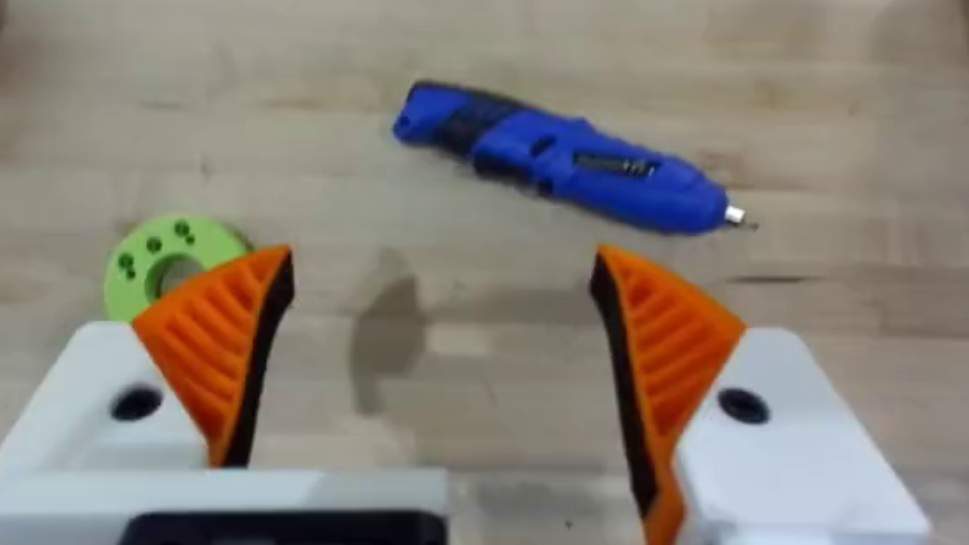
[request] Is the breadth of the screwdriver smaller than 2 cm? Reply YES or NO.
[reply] NO
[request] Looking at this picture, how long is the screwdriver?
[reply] approx. 23.0 cm
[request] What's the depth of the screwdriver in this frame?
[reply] approx. 37.9 cm
